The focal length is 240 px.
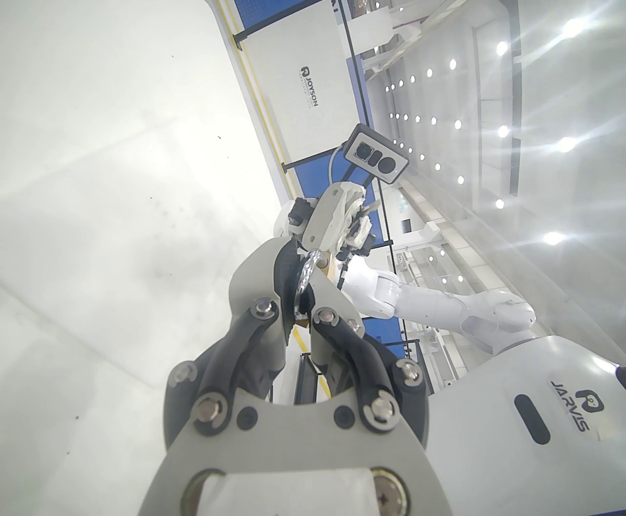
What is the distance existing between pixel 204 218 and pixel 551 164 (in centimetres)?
511.9

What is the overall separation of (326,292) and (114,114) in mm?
295

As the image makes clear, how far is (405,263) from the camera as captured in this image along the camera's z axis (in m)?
6.366

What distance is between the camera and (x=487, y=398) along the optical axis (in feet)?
1.217

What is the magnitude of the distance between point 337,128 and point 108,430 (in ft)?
10.312

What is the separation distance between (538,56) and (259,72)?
4071 millimetres

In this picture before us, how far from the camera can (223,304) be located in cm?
35.8

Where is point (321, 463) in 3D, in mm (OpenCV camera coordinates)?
(5, 55, 60)

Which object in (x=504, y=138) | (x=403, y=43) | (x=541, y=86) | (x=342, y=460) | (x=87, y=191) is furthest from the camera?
(x=403, y=43)

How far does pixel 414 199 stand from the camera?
264.38 inches

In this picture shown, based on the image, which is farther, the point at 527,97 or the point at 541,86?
the point at 527,97

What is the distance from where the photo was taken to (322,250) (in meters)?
0.175

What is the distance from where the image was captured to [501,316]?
0.470 m

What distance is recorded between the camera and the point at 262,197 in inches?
23.96

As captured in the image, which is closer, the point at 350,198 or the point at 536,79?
the point at 350,198

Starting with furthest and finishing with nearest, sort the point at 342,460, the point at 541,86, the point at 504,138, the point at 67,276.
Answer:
the point at 504,138 → the point at 541,86 → the point at 67,276 → the point at 342,460

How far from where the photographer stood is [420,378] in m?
0.077

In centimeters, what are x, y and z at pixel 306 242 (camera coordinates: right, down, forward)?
(0.2, -1.2, 18.9)

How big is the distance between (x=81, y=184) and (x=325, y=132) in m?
3.035

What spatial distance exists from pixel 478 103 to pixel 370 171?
6084 mm

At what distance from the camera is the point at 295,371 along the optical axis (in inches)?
84.88

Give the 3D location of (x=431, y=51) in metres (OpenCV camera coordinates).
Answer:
(3.013, -4.905, 5.192)

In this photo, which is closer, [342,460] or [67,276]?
[342,460]
